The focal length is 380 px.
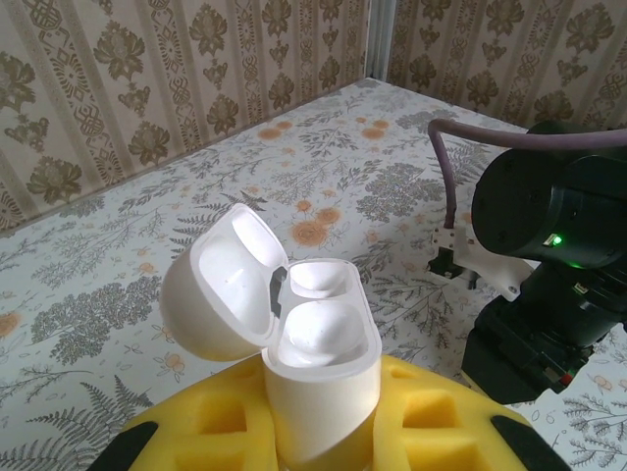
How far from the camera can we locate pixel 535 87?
705 millimetres

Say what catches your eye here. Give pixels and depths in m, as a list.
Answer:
- white charging case [323,392]: 0.059 m

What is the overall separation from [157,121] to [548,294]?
0.572 metres

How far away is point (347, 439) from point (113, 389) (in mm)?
337

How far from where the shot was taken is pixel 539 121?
729 mm

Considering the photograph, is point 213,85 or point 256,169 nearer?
point 256,169

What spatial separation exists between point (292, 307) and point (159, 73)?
59.0 cm

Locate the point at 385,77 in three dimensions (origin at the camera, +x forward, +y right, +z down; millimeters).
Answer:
(913, 172, -380)

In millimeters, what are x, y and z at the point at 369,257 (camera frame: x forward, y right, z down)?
(449, 66, 26)

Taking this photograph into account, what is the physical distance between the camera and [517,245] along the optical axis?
19.0 cm

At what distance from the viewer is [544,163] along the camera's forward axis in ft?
0.590

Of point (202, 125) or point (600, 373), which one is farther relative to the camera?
point (202, 125)

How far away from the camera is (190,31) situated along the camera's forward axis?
56.8cm

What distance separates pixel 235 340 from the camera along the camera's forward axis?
0.194 ft

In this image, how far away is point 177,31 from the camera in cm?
55.4

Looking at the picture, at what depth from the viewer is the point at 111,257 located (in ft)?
1.469

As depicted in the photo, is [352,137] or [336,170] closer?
[336,170]

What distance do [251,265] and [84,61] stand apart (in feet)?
1.783
